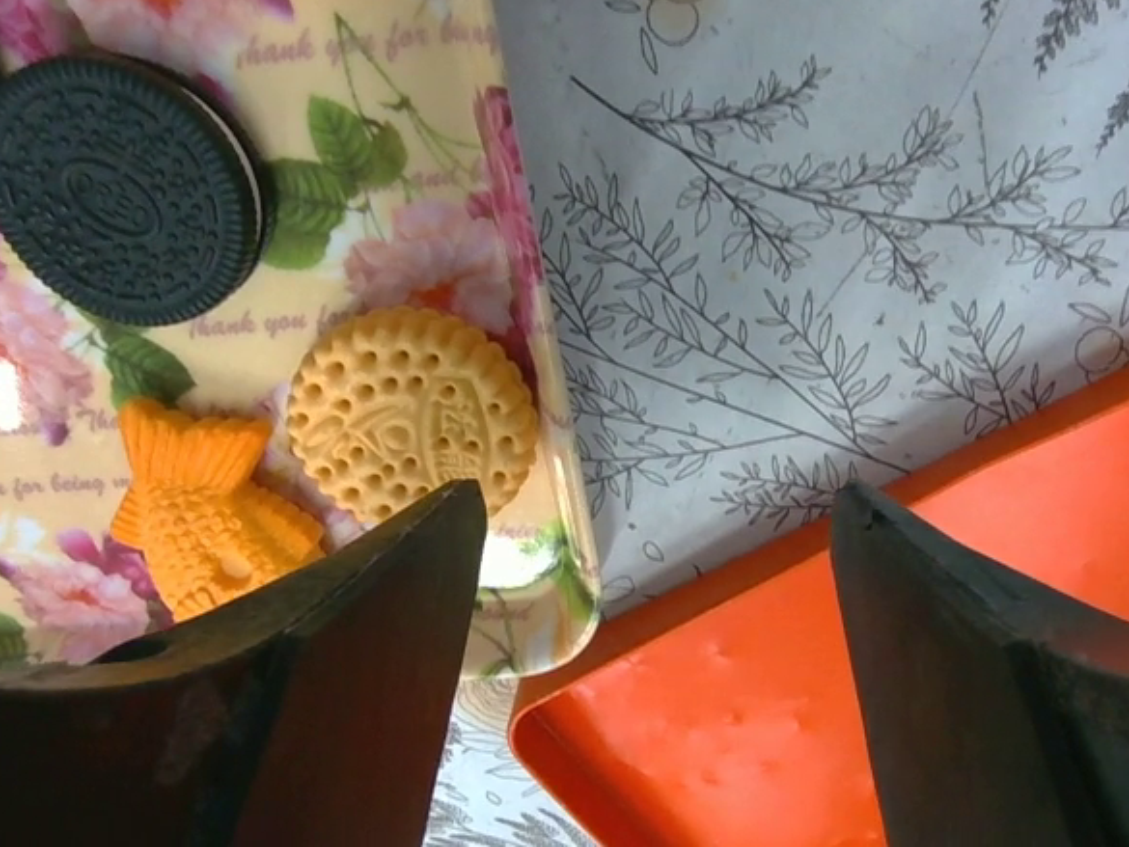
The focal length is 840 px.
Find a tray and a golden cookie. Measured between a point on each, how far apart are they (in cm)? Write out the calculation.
Tray: pixel (352, 64), depth ≈ 14.1 cm
Golden cookie: pixel (408, 404), depth ≈ 15.9 cm
Gap in the image plane ≈ 5.8 cm
Depth gap = 15.9 − 14.1 = 1.8 cm
Total distance = √(gap in the image plane² + depth gap²) = √(5.8² + 1.8²) = 6.1 cm
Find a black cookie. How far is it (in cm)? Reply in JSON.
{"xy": [118, 170], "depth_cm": 13.8}
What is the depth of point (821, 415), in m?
0.168
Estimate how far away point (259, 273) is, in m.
0.159
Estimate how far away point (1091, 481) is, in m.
0.175
